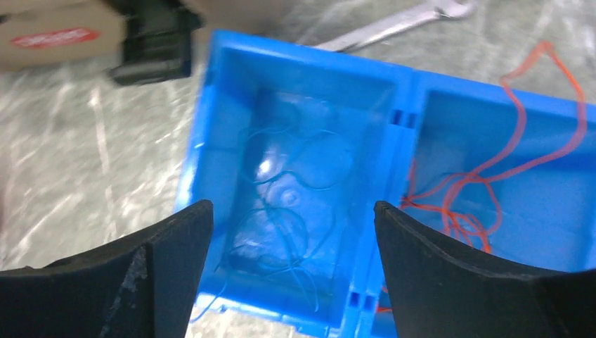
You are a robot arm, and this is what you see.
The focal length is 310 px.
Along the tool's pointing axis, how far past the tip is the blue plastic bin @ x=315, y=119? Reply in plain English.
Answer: Approx. 17.0cm.
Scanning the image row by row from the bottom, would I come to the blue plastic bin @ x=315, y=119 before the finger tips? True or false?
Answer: False.
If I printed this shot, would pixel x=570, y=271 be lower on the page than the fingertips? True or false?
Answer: True.
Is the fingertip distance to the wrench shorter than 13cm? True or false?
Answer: false
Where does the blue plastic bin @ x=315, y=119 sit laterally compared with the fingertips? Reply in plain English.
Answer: Just about 1.8cm right.
